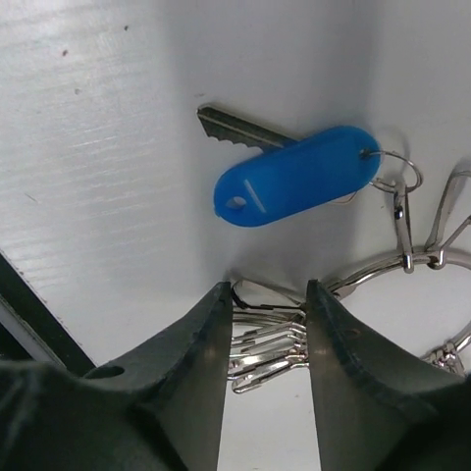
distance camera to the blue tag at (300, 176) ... 117 mm.
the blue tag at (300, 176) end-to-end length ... 49 mm.
